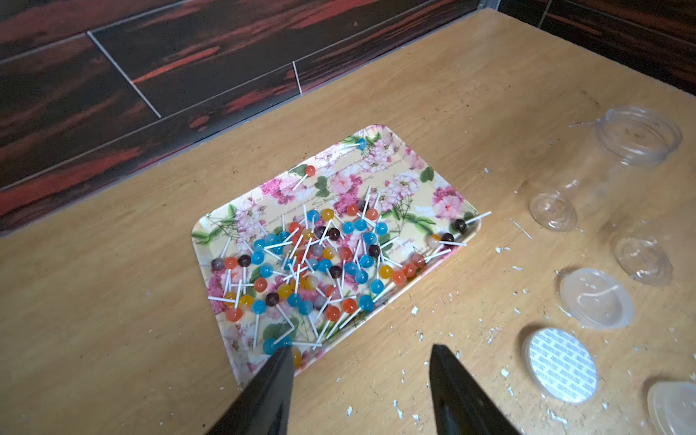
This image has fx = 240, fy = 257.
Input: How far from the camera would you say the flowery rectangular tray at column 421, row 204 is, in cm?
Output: 30.4 cm.
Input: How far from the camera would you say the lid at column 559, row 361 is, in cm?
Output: 21.2 cm.
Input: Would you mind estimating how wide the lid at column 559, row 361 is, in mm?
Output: 55 mm.
